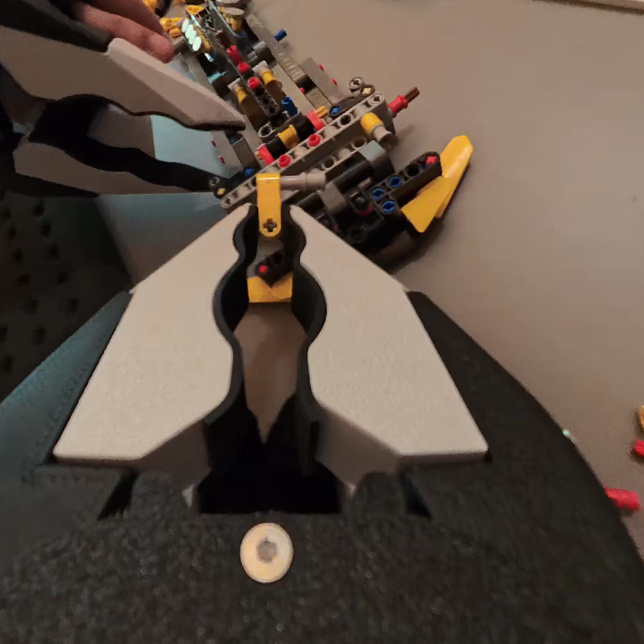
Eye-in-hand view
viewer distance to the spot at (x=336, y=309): 9.2 centimeters
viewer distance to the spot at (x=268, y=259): 17.9 centimeters
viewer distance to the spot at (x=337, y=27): 23.7 centimeters
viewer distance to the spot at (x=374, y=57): 22.0 centimeters
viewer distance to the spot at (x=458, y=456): 7.0 centimeters
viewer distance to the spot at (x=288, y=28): 25.0 centimeters
